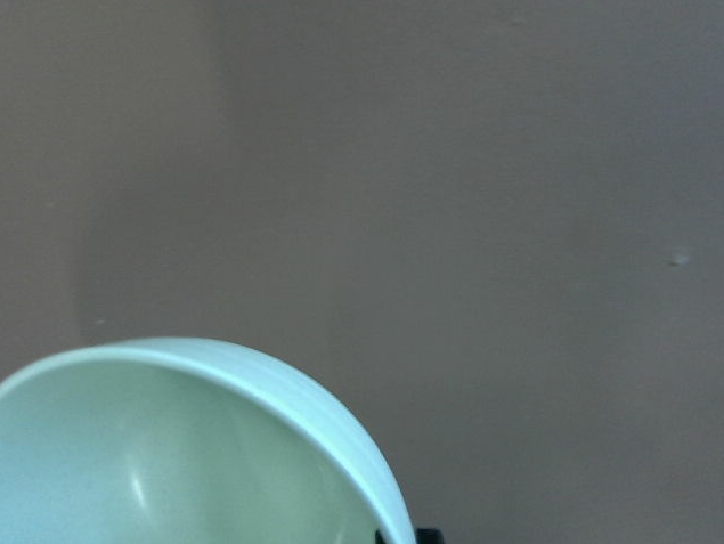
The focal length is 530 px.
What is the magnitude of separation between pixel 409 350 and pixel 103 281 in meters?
0.138

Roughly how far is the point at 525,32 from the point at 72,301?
21.7cm

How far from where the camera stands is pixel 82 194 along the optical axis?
0.226 metres

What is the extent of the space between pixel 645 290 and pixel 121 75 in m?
0.217

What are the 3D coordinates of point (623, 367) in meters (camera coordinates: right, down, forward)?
(0.096, 0.035, 0.193)

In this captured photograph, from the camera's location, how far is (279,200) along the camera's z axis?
209 millimetres

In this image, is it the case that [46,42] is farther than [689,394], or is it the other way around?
[46,42]

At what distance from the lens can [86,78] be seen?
21.6cm

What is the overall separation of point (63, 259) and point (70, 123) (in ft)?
0.194

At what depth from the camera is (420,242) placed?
0.656 ft

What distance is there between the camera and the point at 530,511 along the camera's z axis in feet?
0.691

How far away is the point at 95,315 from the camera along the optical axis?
237 millimetres

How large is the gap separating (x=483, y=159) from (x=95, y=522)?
18.1cm

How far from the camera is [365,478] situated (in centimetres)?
15.4

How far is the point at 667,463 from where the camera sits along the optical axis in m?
0.196

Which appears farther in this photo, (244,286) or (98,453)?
(244,286)

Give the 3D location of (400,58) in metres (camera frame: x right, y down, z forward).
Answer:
(0.014, -0.077, 0.189)

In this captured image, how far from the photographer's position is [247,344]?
22.4 centimetres

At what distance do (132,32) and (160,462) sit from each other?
0.537ft

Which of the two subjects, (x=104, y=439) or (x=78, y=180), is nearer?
(x=104, y=439)

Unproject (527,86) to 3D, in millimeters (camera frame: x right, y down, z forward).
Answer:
(57, -64, 182)
